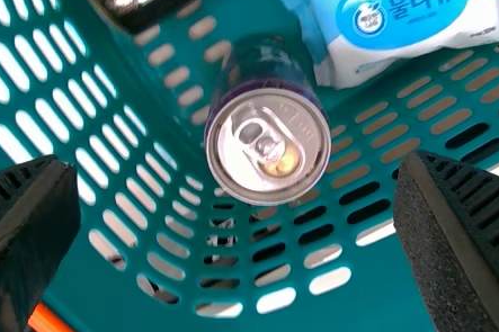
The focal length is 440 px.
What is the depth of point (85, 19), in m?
0.301
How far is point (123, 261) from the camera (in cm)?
22.7
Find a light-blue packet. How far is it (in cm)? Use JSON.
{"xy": [388, 1], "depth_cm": 26.4}
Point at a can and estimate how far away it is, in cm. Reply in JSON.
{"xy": [268, 140], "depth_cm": 18.8}
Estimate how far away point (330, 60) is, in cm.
29.9
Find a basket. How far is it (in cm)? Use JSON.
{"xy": [201, 296], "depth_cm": 23.8}
